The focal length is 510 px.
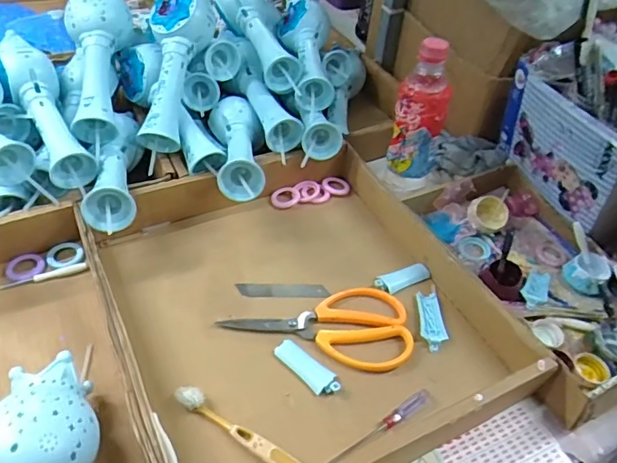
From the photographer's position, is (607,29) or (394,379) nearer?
(394,379)

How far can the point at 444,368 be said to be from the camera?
495mm

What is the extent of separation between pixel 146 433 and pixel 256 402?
0.107 m

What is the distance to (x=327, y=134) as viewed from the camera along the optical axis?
2.093ft

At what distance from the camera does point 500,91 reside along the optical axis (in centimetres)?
65.6

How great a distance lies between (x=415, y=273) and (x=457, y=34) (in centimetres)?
34.0

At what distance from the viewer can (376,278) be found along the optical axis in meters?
0.568

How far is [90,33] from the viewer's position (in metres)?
0.614

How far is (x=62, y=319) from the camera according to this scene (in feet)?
1.660

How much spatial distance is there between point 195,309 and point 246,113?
274mm

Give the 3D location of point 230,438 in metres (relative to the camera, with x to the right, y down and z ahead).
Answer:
(-0.065, 0.173, 0.427)

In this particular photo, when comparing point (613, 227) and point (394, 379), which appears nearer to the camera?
point (394, 379)

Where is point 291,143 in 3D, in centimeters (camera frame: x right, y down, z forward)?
(-2.1, -11.0, 63.9)

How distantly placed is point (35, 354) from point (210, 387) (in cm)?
16.9

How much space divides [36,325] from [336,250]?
0.322m

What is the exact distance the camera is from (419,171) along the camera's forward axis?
0.633 metres

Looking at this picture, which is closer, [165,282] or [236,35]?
[165,282]

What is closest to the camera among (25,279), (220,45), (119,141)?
(25,279)

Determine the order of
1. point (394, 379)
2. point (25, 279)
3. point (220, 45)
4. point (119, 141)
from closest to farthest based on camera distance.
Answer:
point (394, 379) → point (25, 279) → point (119, 141) → point (220, 45)

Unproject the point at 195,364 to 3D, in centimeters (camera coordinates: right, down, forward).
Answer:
(-10.5, 12.3, 47.1)

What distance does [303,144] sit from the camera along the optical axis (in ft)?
2.079

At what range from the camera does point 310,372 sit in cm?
47.9

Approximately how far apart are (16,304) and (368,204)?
417mm
